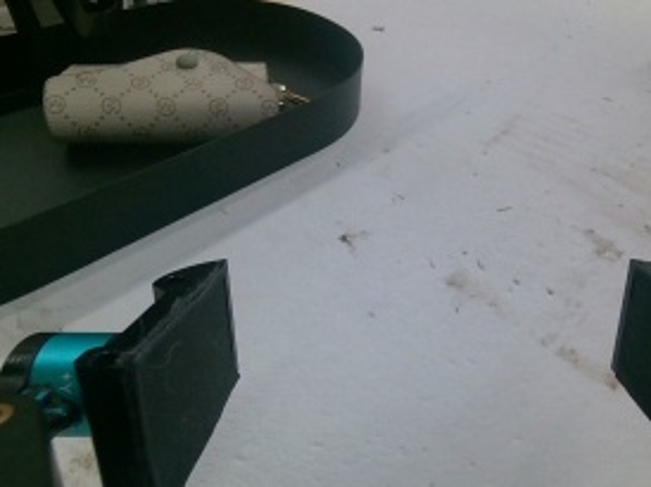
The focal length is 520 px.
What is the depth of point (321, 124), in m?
0.26
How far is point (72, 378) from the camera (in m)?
0.08
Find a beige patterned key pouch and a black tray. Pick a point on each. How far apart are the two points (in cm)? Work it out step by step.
Beige patterned key pouch: at (172, 98), depth ≈ 24.4 cm
Black tray: at (8, 207), depth ≈ 22.3 cm
Difference across the image ≈ 8.4 cm
Depth difference = 24.4 − 22.3 = 2.1 cm
Distance = √(difference across the image² + depth difference²) = √(8.4² + 2.1²) = 8.7 cm
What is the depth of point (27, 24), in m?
0.27
